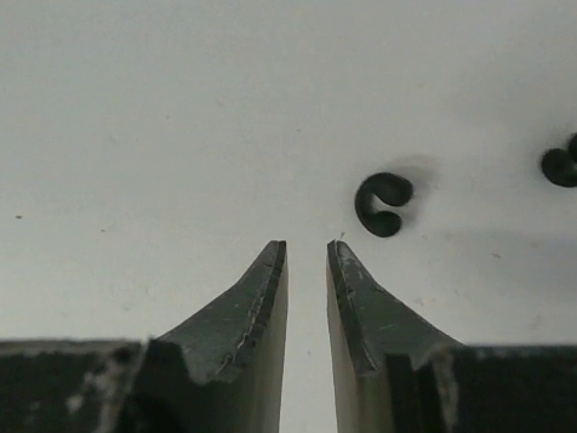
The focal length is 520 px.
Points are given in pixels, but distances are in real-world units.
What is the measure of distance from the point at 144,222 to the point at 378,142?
0.338 ft

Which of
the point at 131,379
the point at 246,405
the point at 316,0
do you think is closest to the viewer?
the point at 131,379

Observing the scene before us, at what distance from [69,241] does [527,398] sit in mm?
212

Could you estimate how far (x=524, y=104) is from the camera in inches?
8.67

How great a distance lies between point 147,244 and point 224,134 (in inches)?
2.20

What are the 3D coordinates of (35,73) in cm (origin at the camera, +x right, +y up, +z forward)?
(-10.0, 5.7, 20.7)

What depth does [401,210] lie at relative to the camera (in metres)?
0.224

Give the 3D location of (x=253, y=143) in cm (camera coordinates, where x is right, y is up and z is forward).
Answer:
(-1.4, 3.0, 21.6)

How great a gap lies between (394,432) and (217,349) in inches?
1.23

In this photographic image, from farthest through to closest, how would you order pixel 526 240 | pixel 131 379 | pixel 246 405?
1. pixel 526 240
2. pixel 246 405
3. pixel 131 379

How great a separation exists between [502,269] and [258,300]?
0.166 m

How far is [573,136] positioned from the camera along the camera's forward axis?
21.8 cm

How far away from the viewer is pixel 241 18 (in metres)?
0.208

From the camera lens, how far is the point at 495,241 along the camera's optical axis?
8.99 inches

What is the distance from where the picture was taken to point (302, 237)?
22.3 centimetres

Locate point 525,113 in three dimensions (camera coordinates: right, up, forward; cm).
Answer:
(10.3, 4.5, 22.1)

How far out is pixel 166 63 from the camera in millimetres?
209

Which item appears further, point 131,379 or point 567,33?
point 567,33

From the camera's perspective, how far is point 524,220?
228mm

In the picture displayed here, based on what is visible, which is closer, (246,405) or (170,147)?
(246,405)

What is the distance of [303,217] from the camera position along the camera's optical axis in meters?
0.221

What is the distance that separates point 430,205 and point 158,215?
11.6cm

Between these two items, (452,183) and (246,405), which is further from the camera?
(452,183)
